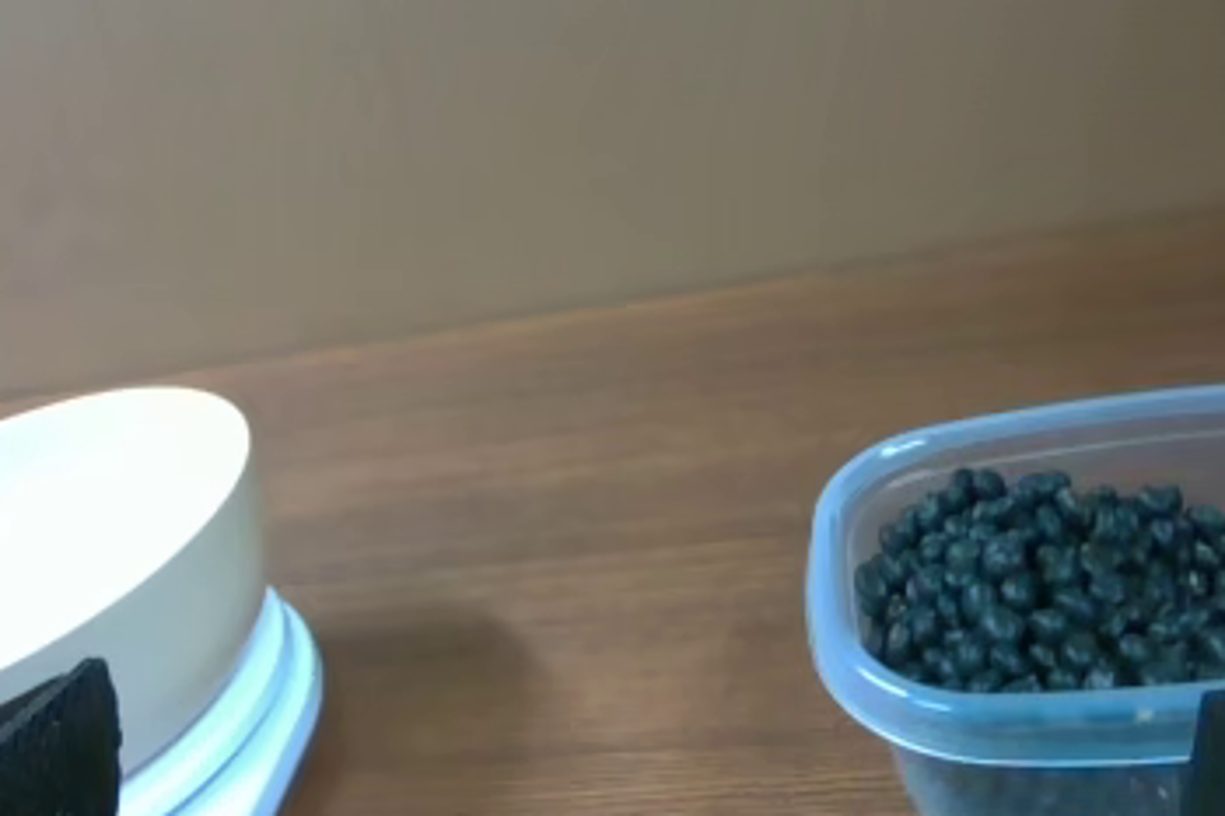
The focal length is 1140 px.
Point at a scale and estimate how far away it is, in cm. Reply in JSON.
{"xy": [204, 796], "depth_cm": 32.4}
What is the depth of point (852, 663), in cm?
25.3
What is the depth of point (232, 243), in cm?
66.1
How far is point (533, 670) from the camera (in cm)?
38.4
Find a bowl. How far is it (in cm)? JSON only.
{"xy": [47, 548], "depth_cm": 40.4}
